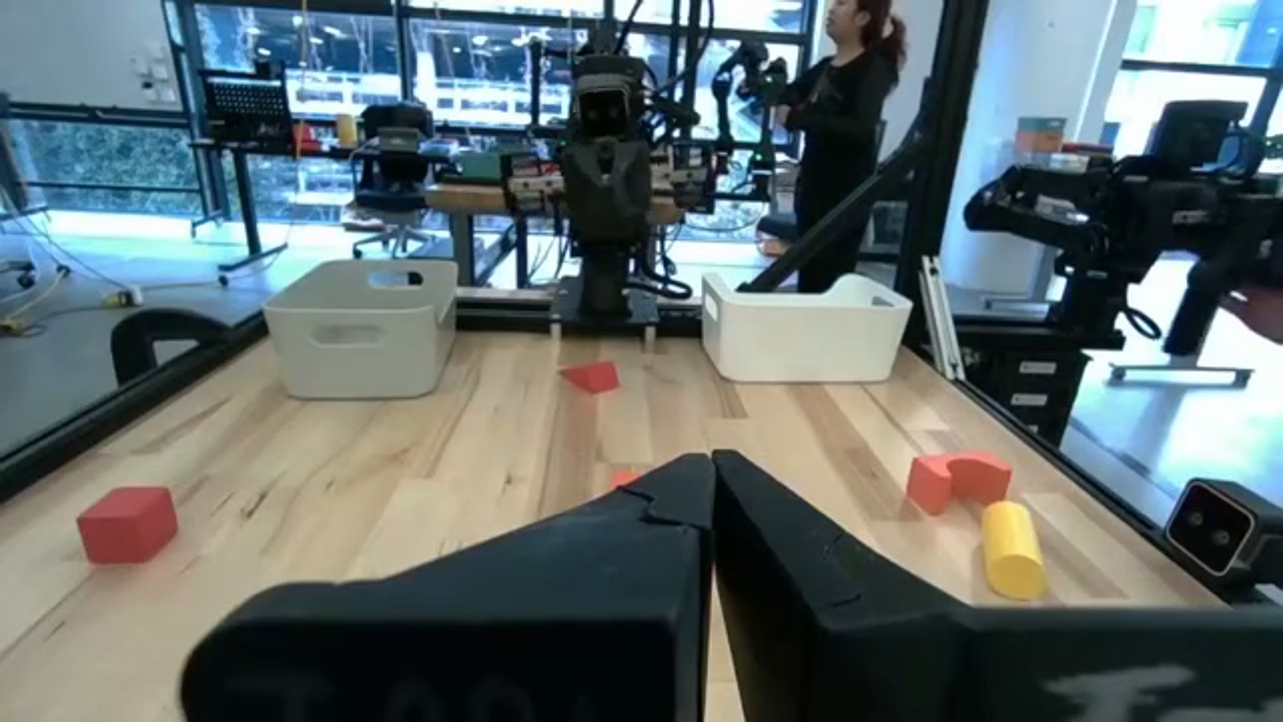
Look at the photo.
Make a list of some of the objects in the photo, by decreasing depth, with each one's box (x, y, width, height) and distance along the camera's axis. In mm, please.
- black office chair: [353, 102, 80, 157]; 3612 mm
- black drawer cabinet: [966, 349, 123, 96]; 810 mm
- white plastic bin: [704, 275, 208, 108]; 640 mm
- red triangular block: [561, 361, 58, 32]; 636 mm
- black office chair: [110, 309, 121, 76]; 612 mm
- black camera: [571, 54, 75, 88]; 567 mm
- white plastic bin: [265, 261, 192, 138]; 529 mm
- red arch block: [908, 451, 104, 64]; 455 mm
- black camera: [1165, 479, 118, 109]; 369 mm
- yellow cylinder block: [982, 501, 64, 101]; 364 mm
- red cube: [76, 487, 102, 77]; 347 mm

